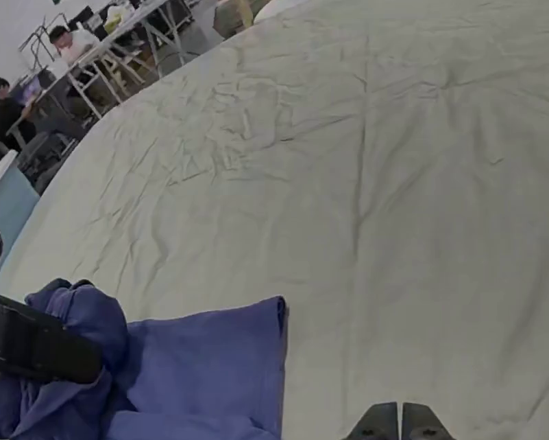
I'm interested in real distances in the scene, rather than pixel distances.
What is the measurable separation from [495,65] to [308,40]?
41.6 cm

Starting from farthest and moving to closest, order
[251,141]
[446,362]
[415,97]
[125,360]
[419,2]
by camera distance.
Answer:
[419,2] > [251,141] > [415,97] > [125,360] > [446,362]

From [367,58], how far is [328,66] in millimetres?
66

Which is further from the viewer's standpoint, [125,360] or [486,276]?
[125,360]

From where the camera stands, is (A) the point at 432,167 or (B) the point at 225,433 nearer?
(B) the point at 225,433

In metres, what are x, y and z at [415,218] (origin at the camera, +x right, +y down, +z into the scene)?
(0.103, -0.001, 0.274)

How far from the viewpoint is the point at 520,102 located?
0.958ft

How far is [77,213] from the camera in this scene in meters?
0.751

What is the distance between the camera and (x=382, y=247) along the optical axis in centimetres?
27.3

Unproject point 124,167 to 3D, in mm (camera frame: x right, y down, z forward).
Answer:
(-300, -102, 746)

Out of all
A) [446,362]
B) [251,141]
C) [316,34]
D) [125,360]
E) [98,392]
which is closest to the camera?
[446,362]

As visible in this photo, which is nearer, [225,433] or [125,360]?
[225,433]

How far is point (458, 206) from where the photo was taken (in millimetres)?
258

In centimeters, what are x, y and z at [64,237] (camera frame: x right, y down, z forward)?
(-41.7, 2.7, 71.1)

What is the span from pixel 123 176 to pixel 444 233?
62.6 centimetres

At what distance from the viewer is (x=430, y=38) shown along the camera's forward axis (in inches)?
18.25

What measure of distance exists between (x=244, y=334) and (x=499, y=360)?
0.581ft

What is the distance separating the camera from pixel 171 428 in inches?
9.86

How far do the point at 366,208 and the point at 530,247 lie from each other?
0.449 feet

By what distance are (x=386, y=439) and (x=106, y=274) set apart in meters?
0.488

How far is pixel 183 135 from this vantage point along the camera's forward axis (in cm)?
66.9

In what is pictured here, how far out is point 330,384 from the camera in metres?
0.227

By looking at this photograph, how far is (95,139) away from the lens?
1.115m
